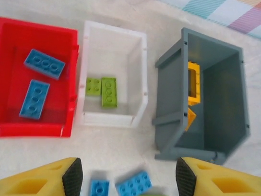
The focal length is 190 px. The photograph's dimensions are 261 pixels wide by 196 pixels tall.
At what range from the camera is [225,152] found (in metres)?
0.388

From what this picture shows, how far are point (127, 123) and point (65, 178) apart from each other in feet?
0.941

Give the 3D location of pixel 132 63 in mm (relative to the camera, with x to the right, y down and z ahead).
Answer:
(4, -74, 406)

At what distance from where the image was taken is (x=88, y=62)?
15.46 inches

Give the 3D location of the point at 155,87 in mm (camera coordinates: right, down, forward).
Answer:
(57, -25, 440)

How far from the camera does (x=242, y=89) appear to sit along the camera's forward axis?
0.379m

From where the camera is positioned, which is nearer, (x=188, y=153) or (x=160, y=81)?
(x=188, y=153)

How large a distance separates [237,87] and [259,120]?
0.226 meters

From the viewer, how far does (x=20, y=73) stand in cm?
34.0

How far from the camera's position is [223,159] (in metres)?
0.385

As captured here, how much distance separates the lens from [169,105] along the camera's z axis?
0.371 meters

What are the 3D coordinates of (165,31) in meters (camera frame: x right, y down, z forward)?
(0.093, -0.174, 0.494)

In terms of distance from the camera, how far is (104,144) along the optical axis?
368 millimetres

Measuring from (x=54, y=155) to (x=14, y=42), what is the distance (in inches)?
8.36

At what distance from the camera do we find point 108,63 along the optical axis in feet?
1.342

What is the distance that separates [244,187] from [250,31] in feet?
2.344

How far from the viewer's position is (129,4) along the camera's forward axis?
1.552 feet

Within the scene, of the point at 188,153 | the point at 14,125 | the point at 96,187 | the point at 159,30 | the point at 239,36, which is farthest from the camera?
the point at 239,36

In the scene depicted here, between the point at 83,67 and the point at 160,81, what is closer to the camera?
the point at 83,67

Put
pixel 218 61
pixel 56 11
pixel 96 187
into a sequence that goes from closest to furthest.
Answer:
pixel 96 187
pixel 56 11
pixel 218 61

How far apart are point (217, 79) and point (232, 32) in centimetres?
24.9

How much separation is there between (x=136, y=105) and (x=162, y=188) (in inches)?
7.21
